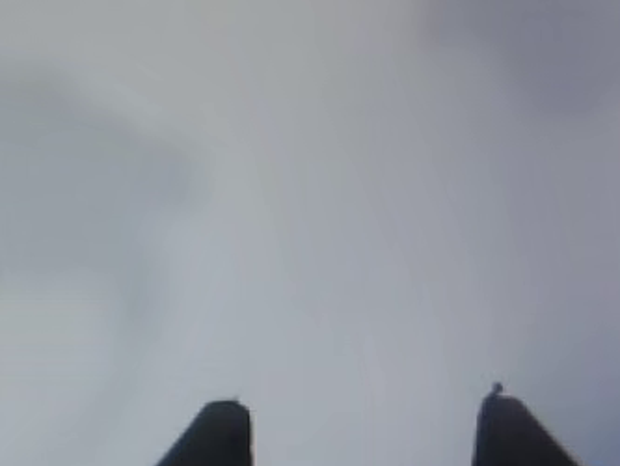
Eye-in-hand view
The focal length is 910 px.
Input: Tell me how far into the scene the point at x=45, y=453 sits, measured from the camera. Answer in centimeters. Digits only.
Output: 29.2
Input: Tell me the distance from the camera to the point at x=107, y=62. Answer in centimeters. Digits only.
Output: 28.7
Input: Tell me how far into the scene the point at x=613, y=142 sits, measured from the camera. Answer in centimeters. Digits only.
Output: 30.3
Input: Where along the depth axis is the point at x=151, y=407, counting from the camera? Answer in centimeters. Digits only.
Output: 29.4
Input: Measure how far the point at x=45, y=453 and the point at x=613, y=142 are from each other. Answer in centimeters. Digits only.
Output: 20.9
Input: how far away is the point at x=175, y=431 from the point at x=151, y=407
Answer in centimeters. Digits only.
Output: 1.1
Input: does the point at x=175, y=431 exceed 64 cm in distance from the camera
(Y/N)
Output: N.
